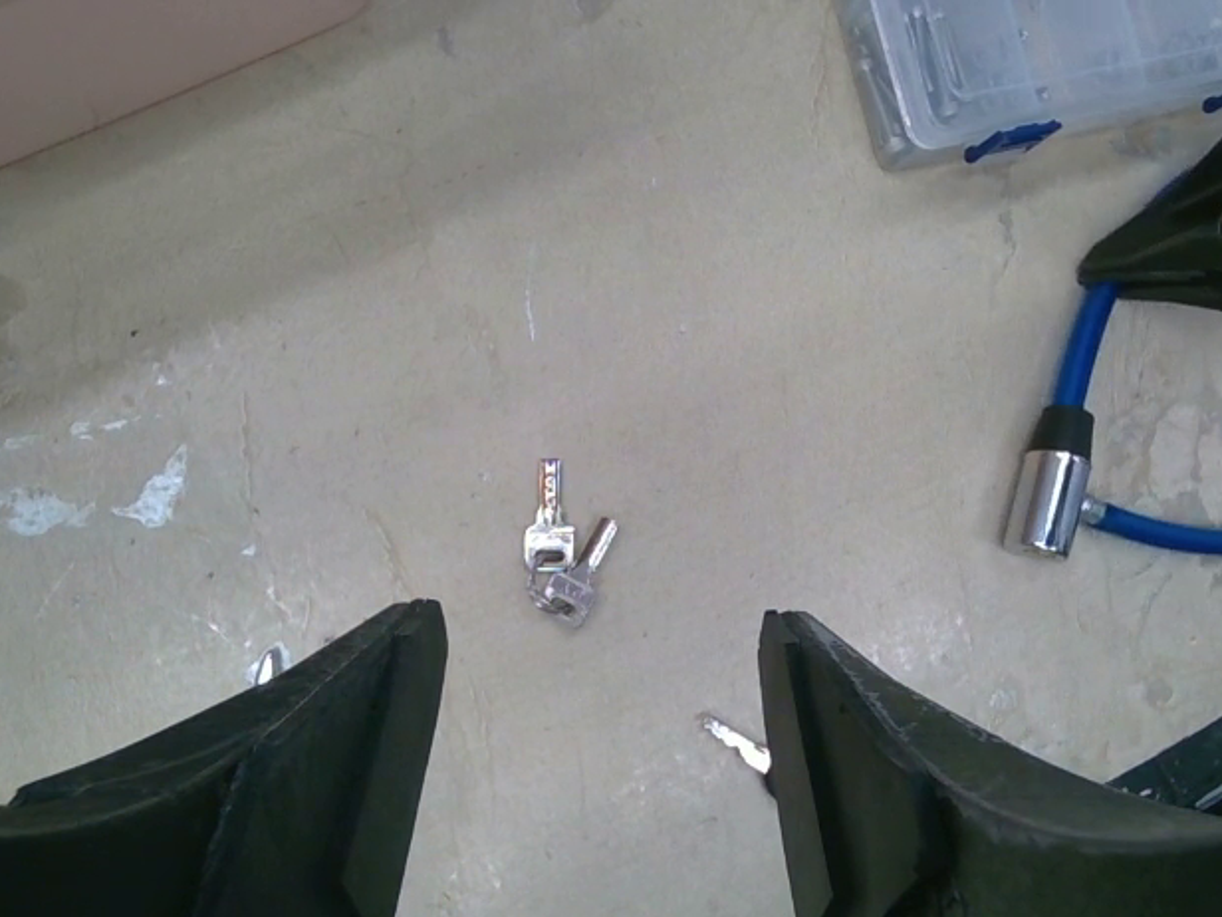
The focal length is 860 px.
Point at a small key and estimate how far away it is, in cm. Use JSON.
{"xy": [572, 596], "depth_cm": 31.0}
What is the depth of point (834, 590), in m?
0.334
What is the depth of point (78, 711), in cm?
27.8
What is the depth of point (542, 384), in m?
0.314
